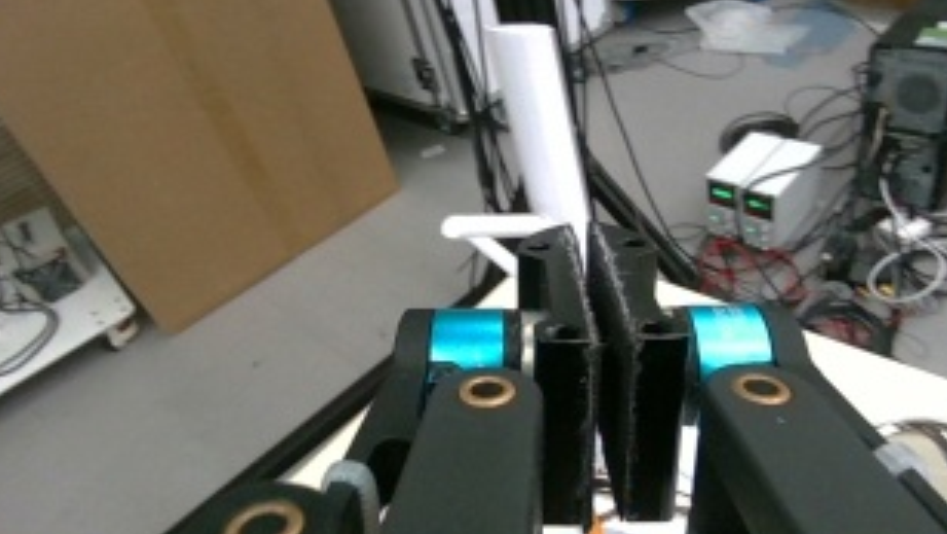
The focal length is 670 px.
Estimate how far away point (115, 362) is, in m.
1.619
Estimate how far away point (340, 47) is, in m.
1.666
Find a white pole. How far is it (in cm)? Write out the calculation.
Location: (522, 44)
Opposite edges: (512, 144), (572, 132)
Span in the image = sqrt((572 - 512)**2 + (144 - 132)**2) = 61 px
Physical span ~ 2.0 cm
Distance from the camera = focal length * physical span / span in the image = 670 * 2.0 / 61 = 22.0 cm
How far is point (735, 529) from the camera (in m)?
0.070
